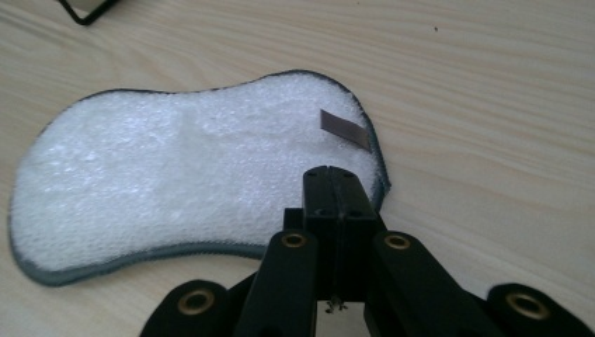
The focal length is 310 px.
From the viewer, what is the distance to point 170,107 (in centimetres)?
16.7

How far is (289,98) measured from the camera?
161mm

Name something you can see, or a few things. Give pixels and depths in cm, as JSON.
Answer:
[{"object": "small grey tag", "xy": [344, 128], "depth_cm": 15.4}]

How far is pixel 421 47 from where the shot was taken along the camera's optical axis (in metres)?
0.19

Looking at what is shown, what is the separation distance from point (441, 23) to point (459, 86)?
5.3 cm

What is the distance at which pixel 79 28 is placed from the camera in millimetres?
208

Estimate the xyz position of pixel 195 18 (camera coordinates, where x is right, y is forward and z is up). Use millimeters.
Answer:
(-69, 208, 102)

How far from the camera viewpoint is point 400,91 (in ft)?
0.56

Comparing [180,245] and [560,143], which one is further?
[560,143]

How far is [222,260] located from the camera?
0.13 m

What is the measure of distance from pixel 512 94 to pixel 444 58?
0.139 feet

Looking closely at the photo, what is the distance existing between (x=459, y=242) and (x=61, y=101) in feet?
0.74

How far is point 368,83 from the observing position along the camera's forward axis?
0.571 ft

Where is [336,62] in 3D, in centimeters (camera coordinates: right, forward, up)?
(2.3, 18.3, 6.4)

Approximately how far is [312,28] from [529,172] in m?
0.15

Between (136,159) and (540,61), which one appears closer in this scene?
(136,159)

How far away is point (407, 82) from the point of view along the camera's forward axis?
173 millimetres

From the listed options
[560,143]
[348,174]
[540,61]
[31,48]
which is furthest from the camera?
[31,48]
